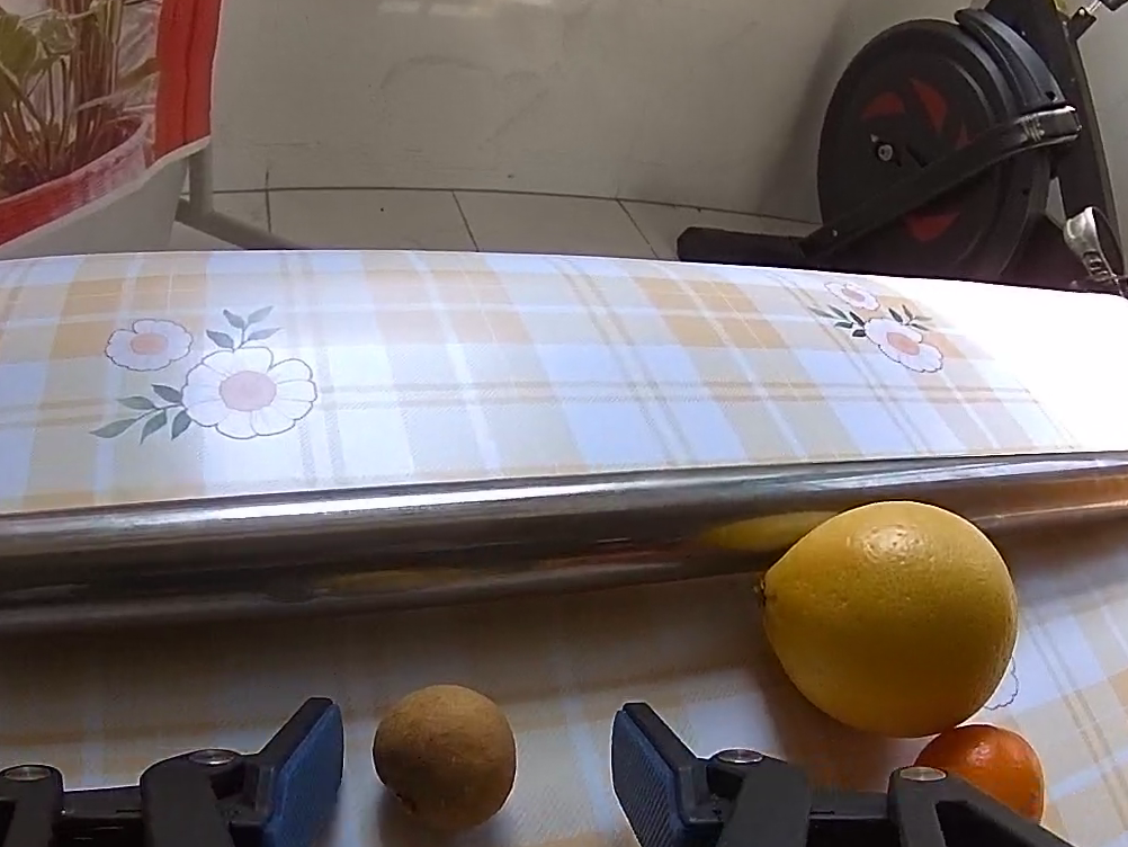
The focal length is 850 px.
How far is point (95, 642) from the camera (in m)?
0.173
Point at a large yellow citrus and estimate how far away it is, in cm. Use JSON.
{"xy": [889, 621], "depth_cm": 16.5}
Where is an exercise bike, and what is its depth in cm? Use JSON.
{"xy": [974, 131], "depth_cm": 91.6}
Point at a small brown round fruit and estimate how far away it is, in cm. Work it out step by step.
Position in the image: (447, 756)
Edge pixels: (401, 699), (498, 812)
Apparent span = √((498 - 401)² + (812 - 699)²) = 149 px
Actual span ≈ 2.9 cm
Distance = focal length × actual span / apparent span = 850 × 2.9 / 149 = 16.5 cm
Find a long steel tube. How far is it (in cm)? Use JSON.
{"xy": [377, 536], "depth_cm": 17.8}
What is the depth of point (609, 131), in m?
1.286
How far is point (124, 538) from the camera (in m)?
0.163
